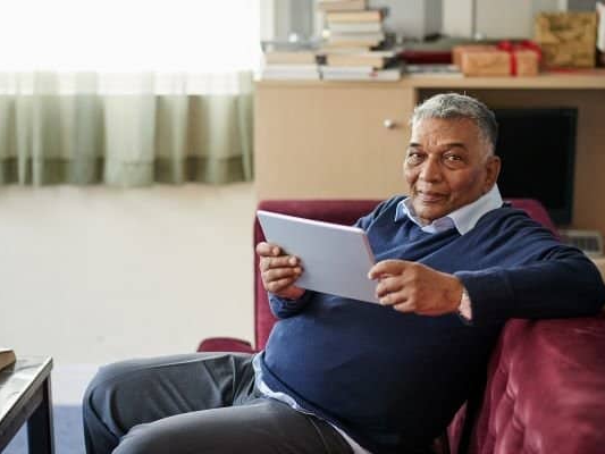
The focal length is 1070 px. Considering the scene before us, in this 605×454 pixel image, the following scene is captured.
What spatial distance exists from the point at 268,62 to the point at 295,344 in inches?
47.3

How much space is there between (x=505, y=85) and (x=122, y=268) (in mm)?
1367

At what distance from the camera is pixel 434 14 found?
10.7 ft

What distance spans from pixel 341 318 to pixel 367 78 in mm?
1174

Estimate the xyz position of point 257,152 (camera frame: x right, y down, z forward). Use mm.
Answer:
(-130, -212, 3051)

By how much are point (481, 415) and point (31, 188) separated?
6.60 feet

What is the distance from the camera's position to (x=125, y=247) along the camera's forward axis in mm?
3466

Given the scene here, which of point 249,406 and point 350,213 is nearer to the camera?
point 249,406

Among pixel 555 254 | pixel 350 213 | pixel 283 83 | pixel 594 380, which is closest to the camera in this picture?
pixel 594 380

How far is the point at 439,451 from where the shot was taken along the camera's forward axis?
2.06 m

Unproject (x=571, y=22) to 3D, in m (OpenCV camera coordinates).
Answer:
(0.79, -0.60, 3.14)

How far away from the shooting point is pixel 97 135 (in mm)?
3339

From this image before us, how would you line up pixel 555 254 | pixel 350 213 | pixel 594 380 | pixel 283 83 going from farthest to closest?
pixel 283 83 > pixel 350 213 > pixel 555 254 > pixel 594 380

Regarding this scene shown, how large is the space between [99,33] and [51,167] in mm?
446

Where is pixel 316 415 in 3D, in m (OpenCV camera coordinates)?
(0.02, 0.34, 1.92)

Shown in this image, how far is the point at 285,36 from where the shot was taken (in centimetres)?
328

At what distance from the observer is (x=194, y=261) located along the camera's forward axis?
11.4 ft

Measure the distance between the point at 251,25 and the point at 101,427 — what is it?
1554 mm

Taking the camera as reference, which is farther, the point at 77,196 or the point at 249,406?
the point at 77,196

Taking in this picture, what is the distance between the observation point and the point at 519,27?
3.24 meters

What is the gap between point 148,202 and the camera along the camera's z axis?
3.43m

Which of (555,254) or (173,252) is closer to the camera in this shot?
(555,254)

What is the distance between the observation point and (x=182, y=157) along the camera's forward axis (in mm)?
3329
